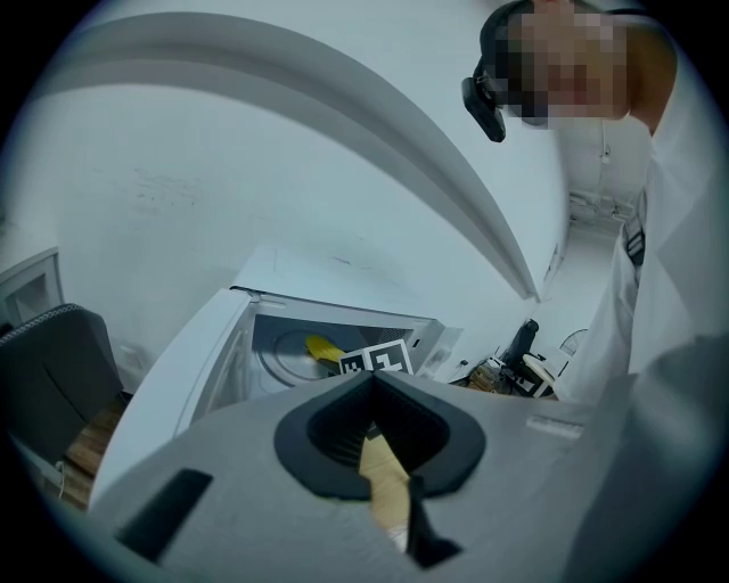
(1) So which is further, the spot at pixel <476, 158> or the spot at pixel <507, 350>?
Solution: The spot at pixel <507, 350>
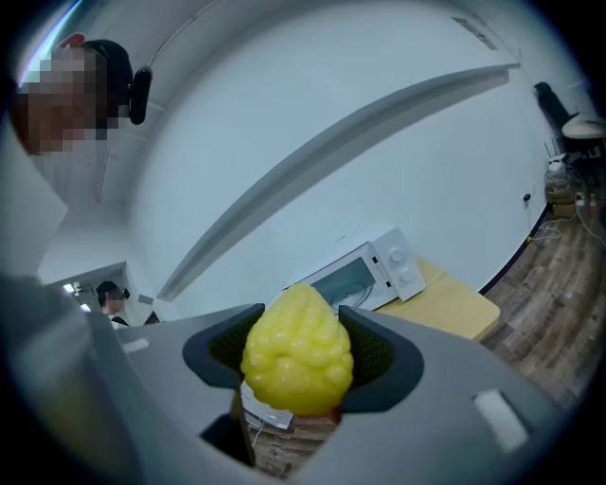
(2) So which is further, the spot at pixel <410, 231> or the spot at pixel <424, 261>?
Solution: The spot at pixel <410, 231>
